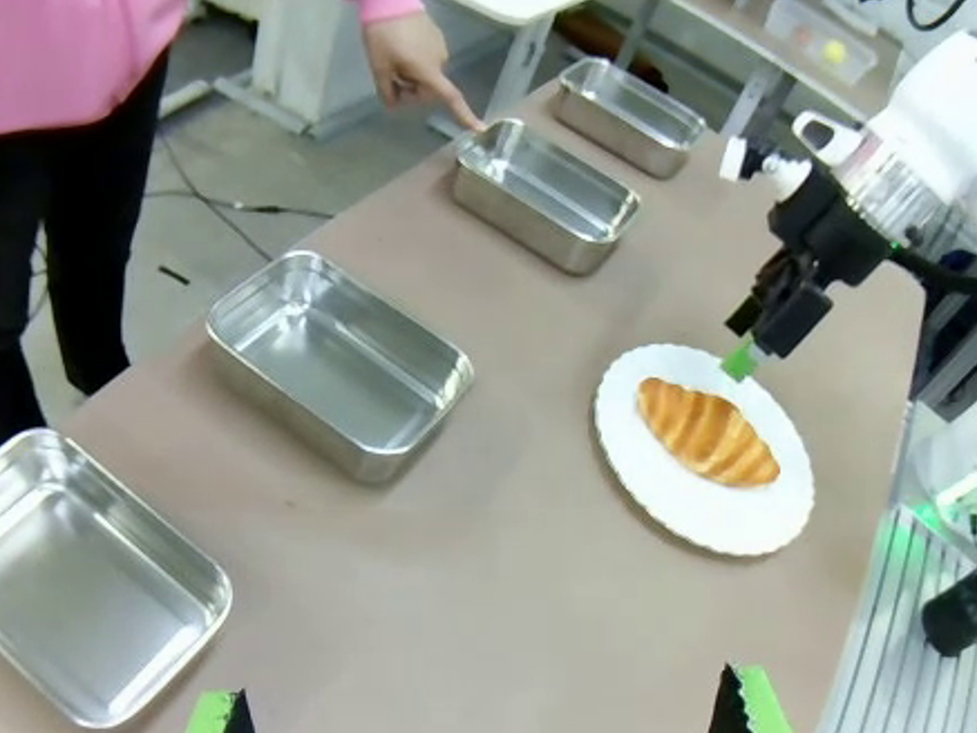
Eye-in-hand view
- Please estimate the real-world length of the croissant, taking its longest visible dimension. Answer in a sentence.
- I'd put the croissant at 13.5 cm.
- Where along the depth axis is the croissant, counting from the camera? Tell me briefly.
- 68.3 cm, roughly.
